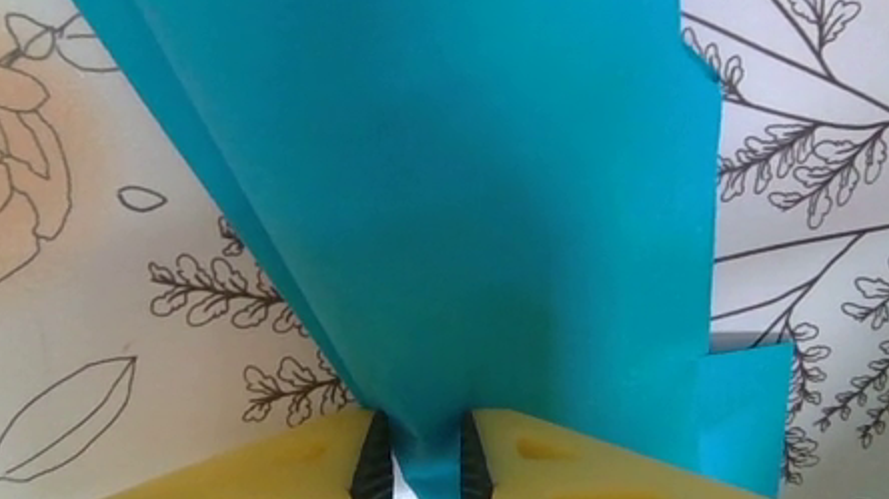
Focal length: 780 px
Current distance from fingertips to the paper @ column 401, row 35 in metres? Answer in JSON. -> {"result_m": 0.05}
